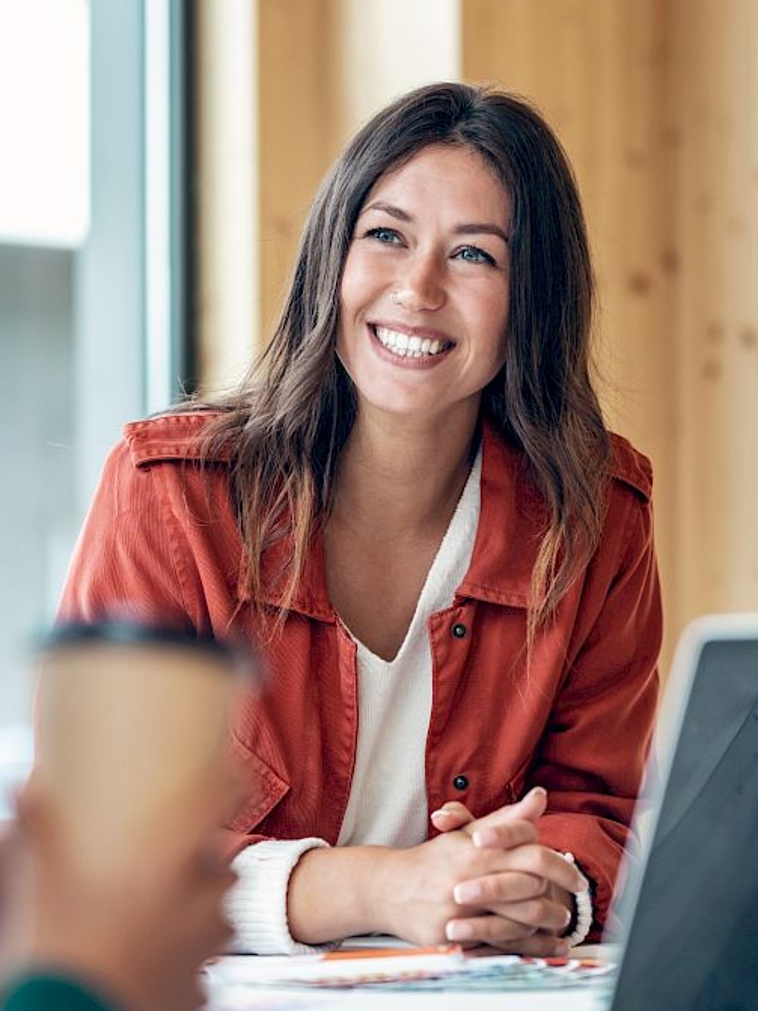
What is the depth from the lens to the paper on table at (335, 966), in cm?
142.5
